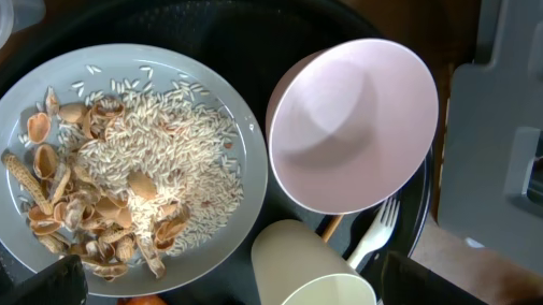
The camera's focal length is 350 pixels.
Query: Work out where to send the fingers, relative to themselves, to reach the large round black tray at pixel (246, 23). Use m. A rough figure will do.
Result: 0.01 right, then 0.04 up, then 0.18 forward
Query: how far is the hand from the white bowl at pixel (354, 110) at the finger tips
Use m. A rough figure will do.
Result: 0.21
Query: how much up/down does the arm need to go, in the tool frame, to face the plate at pixel (117, 60) straight on
Use m. A rough figure will do.
Result: 0.03 up
Query: What distance along the pointing axis separates the jaws from the plate at pixel (117, 60)? Use m. A rough figure will do.
Result: 0.15
